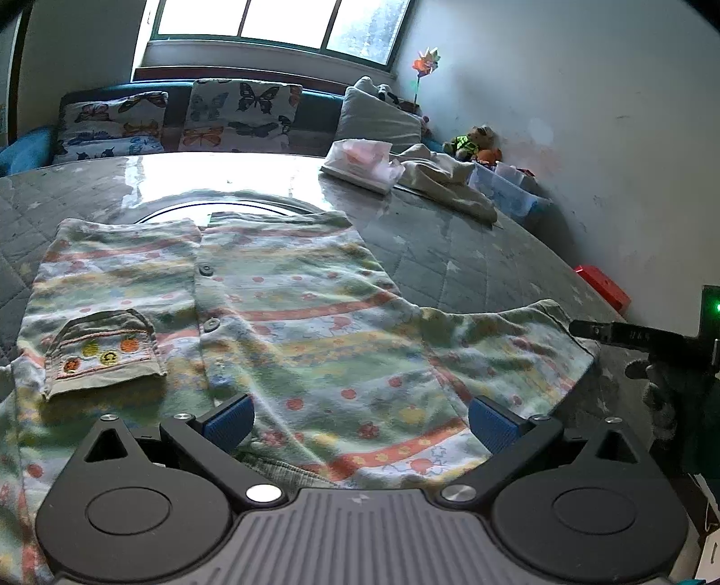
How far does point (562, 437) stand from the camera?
0.265 ft

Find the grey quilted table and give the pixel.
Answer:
(473, 252)

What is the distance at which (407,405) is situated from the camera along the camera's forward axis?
0.678 ft

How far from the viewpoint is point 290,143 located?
5.595 feet

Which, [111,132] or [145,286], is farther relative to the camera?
[111,132]

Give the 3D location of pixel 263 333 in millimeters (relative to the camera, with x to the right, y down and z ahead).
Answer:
(-68, 11, 224)

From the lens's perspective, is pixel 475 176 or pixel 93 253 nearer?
pixel 93 253

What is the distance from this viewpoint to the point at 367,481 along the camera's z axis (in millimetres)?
153

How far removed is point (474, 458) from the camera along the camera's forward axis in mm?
177

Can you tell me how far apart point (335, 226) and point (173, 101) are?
64.29 inches

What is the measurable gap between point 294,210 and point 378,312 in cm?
20.4

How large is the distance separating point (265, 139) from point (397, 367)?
172.3 centimetres

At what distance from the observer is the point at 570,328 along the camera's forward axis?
32.0 centimetres

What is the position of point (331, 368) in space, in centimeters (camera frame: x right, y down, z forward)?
(-2.0, 3.3, 21.5)

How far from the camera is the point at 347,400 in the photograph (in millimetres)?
198

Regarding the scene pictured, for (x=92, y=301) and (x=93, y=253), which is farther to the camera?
(x=93, y=253)

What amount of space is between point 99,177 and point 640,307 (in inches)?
74.91

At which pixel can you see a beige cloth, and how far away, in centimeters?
(450, 180), 60.4 centimeters

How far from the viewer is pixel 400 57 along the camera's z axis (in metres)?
2.282
